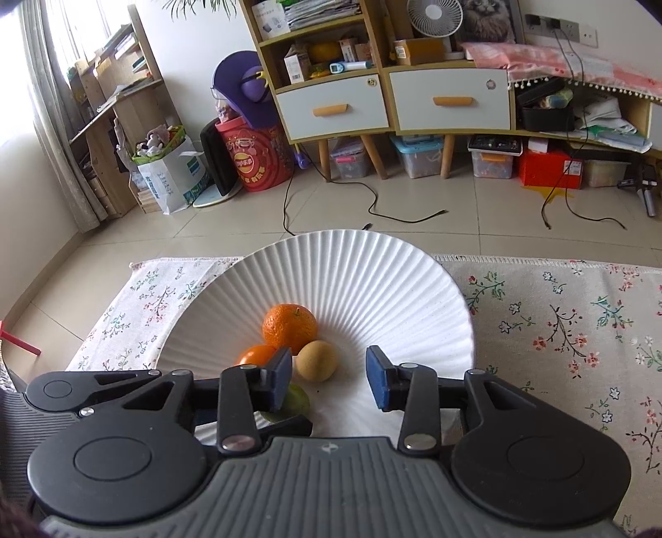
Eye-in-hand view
I want to know how far the spot at pixel (458, 126) is from the camera. Give it in cm. No need to be exact. Approx. 80 cm
the spot at pixel (226, 147) further than 60 cm from cam Yes
what depth is the spot at pixel (406, 299) at
Give it in cm. No need to be exact. Approx. 19 cm
For this image, determine the depth of the spot at pixel (120, 349). Give it in cm. No need to be exact. Approx. 28 cm
The spot at pixel (526, 407) vs the spot at pixel (391, 398): is the first one nearer the camera? Yes
